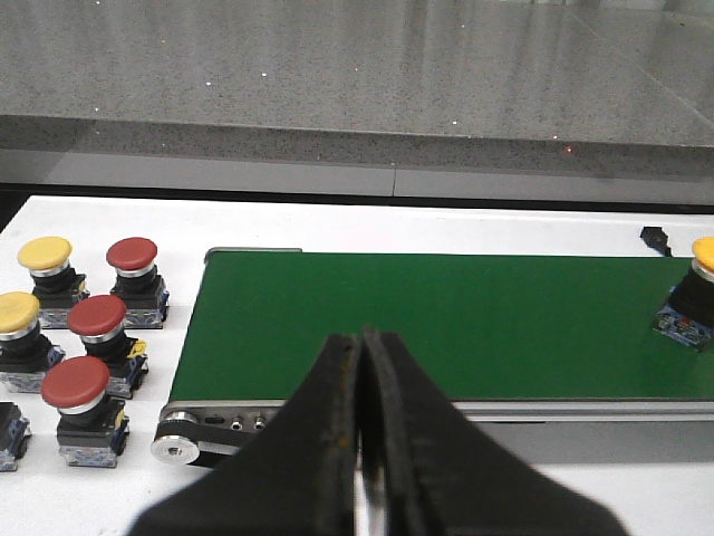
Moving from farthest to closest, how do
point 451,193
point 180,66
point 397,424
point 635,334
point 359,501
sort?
1. point 180,66
2. point 451,193
3. point 635,334
4. point 359,501
5. point 397,424

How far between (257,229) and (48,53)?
39.0 cm

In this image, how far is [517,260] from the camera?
1.531ft

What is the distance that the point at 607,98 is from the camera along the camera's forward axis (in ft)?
2.334

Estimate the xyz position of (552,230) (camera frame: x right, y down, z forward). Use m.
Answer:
(0.223, -0.014, 0.629)

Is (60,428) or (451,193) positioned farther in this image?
(451,193)

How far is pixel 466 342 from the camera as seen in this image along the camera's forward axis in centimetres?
38.8

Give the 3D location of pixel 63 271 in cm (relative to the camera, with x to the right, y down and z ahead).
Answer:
(-23.5, 2.3, 43.9)

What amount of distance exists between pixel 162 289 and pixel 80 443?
0.476 ft

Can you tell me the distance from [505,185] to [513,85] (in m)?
0.169

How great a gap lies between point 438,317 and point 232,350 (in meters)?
0.150

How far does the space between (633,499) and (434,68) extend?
1.900ft

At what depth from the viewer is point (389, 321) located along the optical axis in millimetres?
402

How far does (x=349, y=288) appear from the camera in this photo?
1.402 feet

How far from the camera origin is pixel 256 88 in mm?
664

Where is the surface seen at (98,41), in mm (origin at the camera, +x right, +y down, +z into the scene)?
(-359, -278, 763)

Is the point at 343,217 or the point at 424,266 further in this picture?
the point at 343,217

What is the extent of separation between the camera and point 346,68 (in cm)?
74.4

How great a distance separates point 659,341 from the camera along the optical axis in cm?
39.9

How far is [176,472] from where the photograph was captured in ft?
1.223

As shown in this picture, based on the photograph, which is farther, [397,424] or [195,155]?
[195,155]

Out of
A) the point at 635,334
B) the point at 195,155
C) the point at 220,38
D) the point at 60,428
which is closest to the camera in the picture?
the point at 60,428

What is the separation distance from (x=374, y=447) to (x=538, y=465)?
33.3cm
